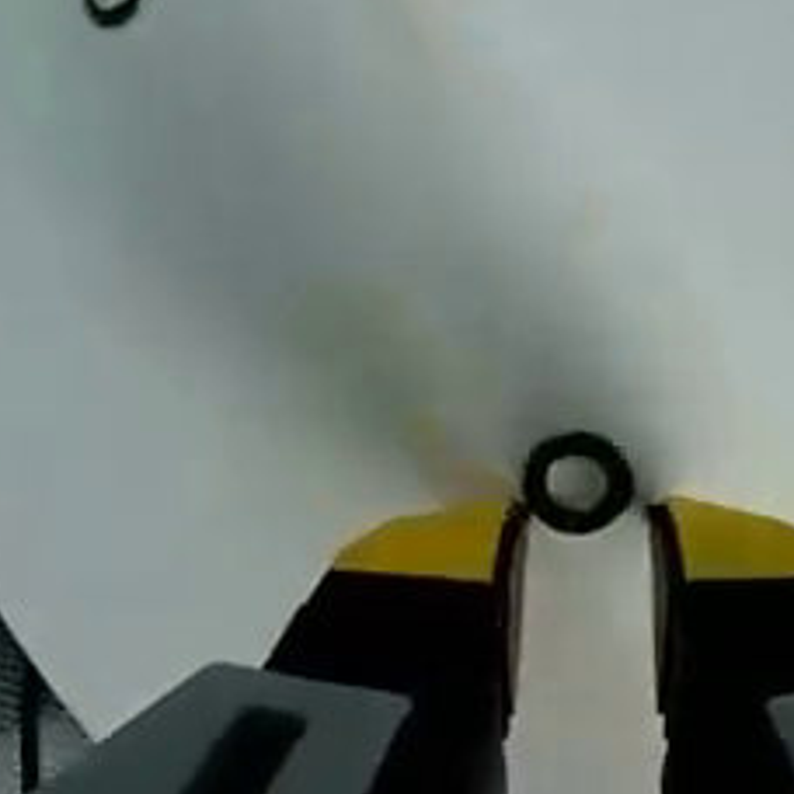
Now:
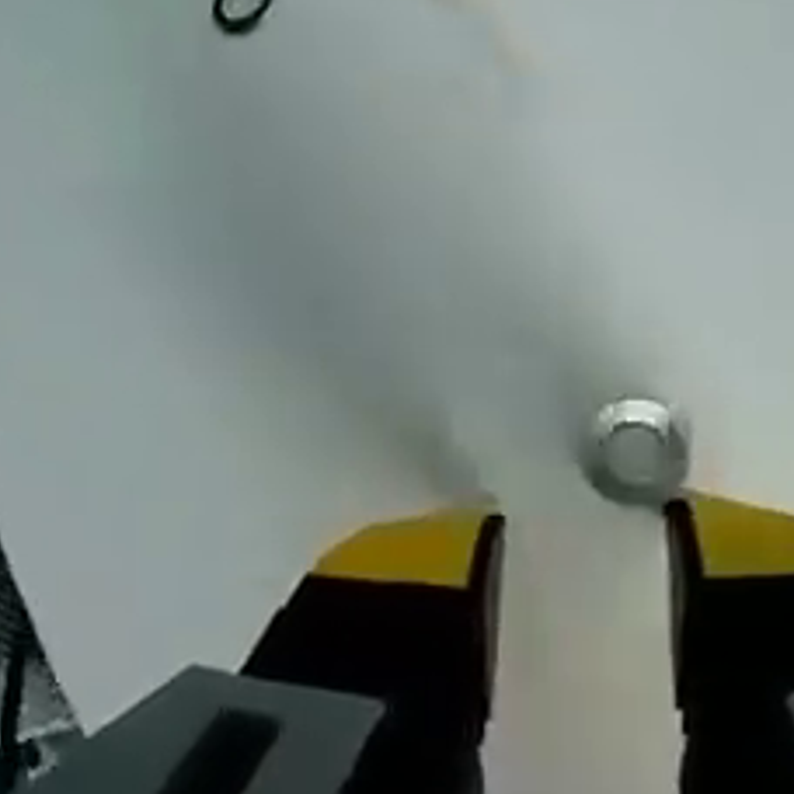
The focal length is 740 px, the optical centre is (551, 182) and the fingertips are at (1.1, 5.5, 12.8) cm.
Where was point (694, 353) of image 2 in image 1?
[655, 348]
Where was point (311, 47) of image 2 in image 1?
[197, 31]
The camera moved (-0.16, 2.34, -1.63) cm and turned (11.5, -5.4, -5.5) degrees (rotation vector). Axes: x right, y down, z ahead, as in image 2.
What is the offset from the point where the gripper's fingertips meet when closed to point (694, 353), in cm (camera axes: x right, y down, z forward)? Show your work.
Match in image 1: (655, 348)
Lens distortion: small
With the camera's turn undone = (655, 348) rotated by (-11.5, 5.4, 5.5) degrees = (712, 532)
Disparity in y = 532 - 353 = 179 px
Pixels from centre = 532 - 182 = 350 px
Depth = (focal length * move down - pixels from centre * move ahead) / disparity = (740 * 2.34 - 350 * (-1.63)) / 179 = (1731.6 - (-570.5)) / 179 = 2302.1 / 179 = 12.9 cm
Right of the camera ~ 2.6 cm
Down from the camera ~ 3.1 cm
Offset = (right, down, depth) - fingertips = (2.6, 3.1, 12.9) - (1.1, 5.5, 12.8) = (1.5, -2.4, 0.1) cm
Between the fingers? no
